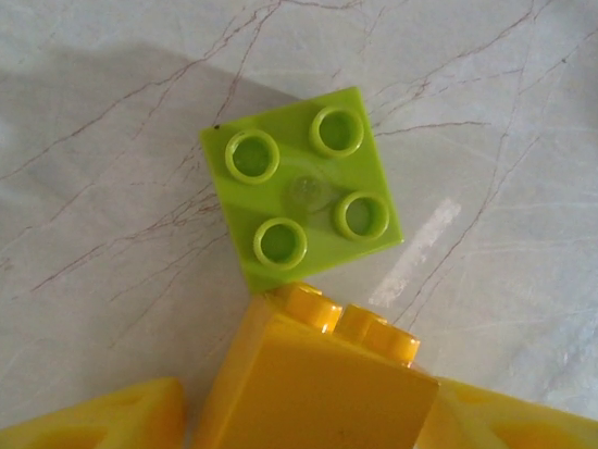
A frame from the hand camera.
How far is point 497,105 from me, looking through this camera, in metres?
0.107 metres
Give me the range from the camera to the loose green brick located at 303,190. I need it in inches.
3.1 inches
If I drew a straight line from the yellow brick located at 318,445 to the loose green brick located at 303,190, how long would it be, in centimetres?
4.3 centimetres
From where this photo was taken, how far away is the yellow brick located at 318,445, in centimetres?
6.8 centimetres
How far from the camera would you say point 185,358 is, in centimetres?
9.4 centimetres
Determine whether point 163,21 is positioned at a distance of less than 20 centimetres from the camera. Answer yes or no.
Yes
